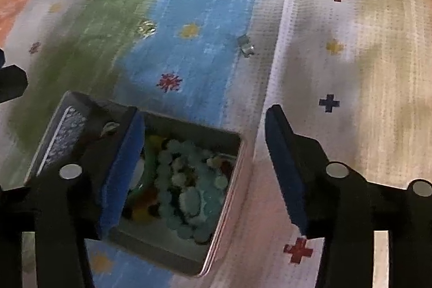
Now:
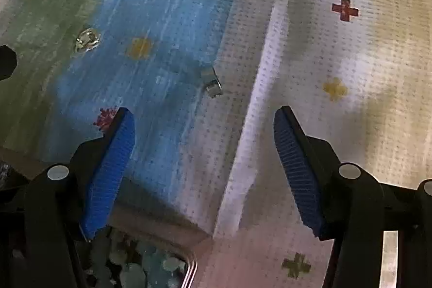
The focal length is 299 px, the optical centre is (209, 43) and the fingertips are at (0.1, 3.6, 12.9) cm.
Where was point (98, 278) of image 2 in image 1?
[160, 202]
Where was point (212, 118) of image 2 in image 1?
[247, 71]
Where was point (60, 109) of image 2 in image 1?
[128, 78]
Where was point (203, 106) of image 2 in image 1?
[240, 64]
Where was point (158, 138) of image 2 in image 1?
[209, 89]
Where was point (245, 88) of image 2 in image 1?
[270, 50]
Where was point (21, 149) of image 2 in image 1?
[98, 105]
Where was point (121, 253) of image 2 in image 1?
[182, 176]
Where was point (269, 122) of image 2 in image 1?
[288, 73]
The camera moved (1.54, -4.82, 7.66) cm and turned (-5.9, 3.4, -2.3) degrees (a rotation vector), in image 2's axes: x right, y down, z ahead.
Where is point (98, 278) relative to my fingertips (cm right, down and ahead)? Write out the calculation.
In image 1: (160, 202)
Lens distortion: too large to triangulate
Estimated depth: about 13.2 cm
Right of the camera: about -6.8 cm
Down from the camera: about 14.4 cm
Offset = (right, down, depth) - fingertips = (-6.8, 14.4, 13.2) - (0.1, 3.6, 12.9) = (-6.9, 10.8, 0.3) cm
Would the fingertips close on that exact spot? no
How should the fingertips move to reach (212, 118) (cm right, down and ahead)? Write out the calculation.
In image 1: (247, 71)
Lens distortion: small
With the camera's turn undone = (247, 71) rotated by (5.9, -3.4, 2.3) degrees = (228, 41)
Disparity in y = 41 - 118 = -77 px
Pixels from centre = 41 - 43 = -2 px
Depth = (focal length * move down - pixels from centre * move ahead) / disparity = (299 * (-4.82) - (-2) * 7.66) / (-77) = (-1441.18 - (-15.32)) / (-77) = -1425.86 / (-77) = 18.5 cm
Right of the camera = (x - centre x) * depth / focal length = (212 - 209) * 18.5 / 299 = 0.2 cm
Down from the camera = (y - centre y) * depth / focal length = (118 - 43) * 18.5 / 299 = 4.6 cm
Offset = (right, down, depth) - fingertips = (0.2, 4.6, 18.5) - (0.1, 3.6, 12.9) = (0.1, 1.0, 5.6) cm
Would the fingertips close on that exact spot? no
